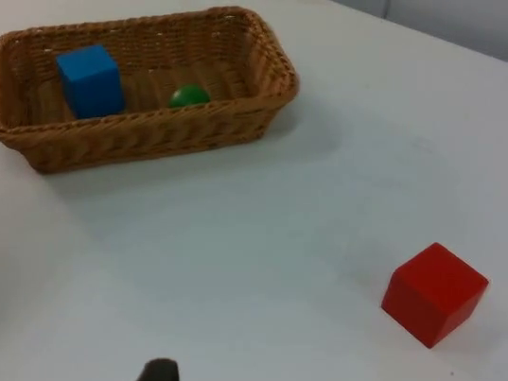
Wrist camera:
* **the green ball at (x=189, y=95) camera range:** 56.5 centimeters
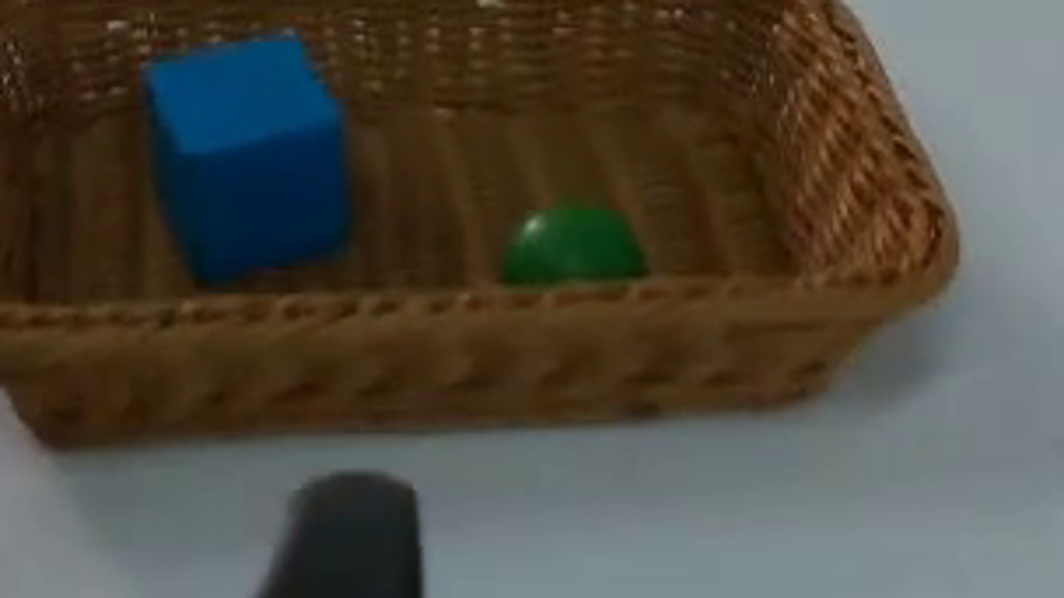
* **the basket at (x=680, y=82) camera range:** 73.0 centimeters
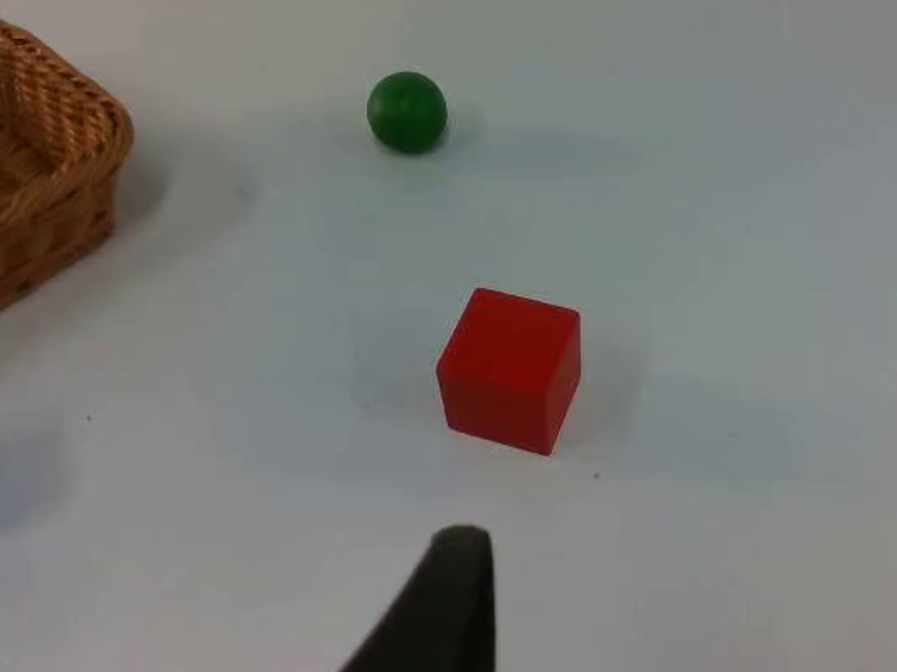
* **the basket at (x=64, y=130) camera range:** 55.5 centimeters
